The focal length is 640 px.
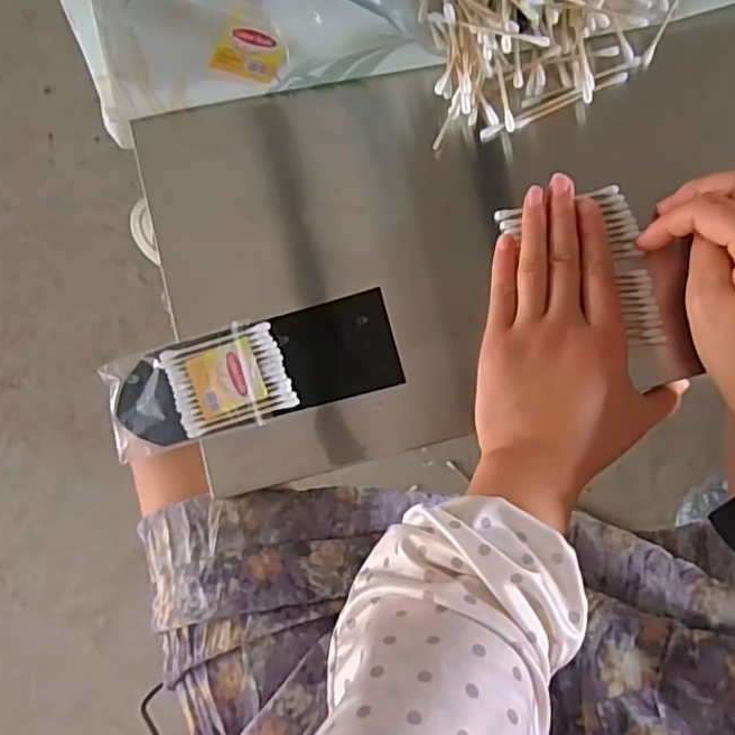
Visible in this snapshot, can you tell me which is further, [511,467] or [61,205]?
[61,205]

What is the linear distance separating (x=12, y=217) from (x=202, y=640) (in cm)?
86.9

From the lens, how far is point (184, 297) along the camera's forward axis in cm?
41.6

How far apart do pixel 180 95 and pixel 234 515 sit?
0.273m

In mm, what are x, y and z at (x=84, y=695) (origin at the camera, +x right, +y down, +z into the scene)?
(-412, 479, 944)

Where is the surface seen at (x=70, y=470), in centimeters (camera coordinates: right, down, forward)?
(-44.2, 15.3, 96.8)

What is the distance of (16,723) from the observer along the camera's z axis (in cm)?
93.0

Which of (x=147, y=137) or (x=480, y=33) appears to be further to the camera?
(x=147, y=137)

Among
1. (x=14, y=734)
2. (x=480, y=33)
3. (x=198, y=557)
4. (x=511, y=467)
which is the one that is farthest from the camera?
(x=14, y=734)

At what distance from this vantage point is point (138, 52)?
42.4 centimetres

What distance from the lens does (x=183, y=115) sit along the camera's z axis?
42.3 cm

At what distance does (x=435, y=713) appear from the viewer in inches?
7.90

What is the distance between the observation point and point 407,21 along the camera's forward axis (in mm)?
365

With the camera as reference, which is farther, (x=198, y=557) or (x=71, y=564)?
(x=71, y=564)

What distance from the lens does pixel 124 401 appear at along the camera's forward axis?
415mm

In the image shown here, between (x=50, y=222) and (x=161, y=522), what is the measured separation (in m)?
0.752

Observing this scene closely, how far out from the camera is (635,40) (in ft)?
1.295

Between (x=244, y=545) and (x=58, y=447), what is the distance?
69.1 centimetres

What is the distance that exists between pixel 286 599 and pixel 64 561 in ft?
2.302

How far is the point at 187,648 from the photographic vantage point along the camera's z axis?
1.254ft

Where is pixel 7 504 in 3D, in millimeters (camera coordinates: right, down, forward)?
(-542, 207, 982)

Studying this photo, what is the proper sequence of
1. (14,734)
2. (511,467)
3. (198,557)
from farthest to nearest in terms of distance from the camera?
(14,734) → (198,557) → (511,467)

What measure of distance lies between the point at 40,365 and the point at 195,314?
0.683 m
